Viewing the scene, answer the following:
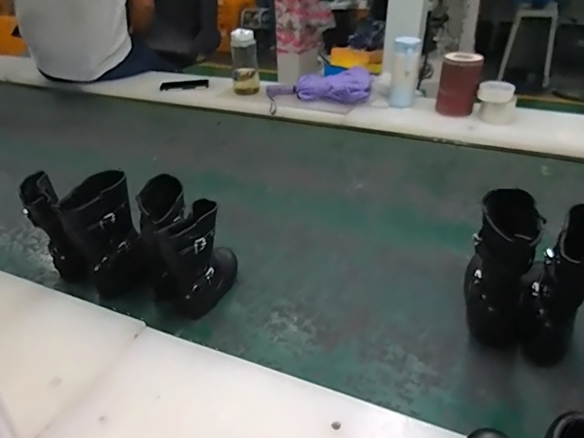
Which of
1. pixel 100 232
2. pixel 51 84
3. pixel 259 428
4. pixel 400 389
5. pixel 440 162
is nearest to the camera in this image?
pixel 259 428

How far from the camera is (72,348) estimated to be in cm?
56.3

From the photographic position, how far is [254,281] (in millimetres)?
730

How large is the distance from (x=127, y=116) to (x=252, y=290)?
86.2 cm

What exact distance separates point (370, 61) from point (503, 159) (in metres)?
0.622

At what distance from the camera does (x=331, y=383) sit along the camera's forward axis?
1.831ft

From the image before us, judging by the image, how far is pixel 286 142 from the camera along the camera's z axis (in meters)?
1.203

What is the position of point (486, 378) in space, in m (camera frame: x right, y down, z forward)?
(0.245, 0.201, 0.556)

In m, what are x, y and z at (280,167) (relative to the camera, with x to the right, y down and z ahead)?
(-0.028, -0.125, 1.064)

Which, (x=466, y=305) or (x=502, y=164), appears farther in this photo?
(x=502, y=164)

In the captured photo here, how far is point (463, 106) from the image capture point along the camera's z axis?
1.243 metres

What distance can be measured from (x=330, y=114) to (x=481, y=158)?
434 millimetres

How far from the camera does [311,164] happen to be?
1077 mm

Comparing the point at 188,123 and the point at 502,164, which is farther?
the point at 188,123

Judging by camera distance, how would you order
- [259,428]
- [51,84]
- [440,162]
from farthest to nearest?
[51,84] > [440,162] > [259,428]

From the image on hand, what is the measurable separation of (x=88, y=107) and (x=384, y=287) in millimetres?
1175

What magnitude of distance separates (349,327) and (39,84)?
1.642m

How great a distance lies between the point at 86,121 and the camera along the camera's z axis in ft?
4.179

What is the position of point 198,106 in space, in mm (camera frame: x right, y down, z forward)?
(-298, -357, 1403)

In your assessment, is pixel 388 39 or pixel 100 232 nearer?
pixel 100 232

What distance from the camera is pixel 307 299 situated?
69.6cm

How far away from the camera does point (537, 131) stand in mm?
1114

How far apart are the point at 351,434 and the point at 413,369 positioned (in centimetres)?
14.7
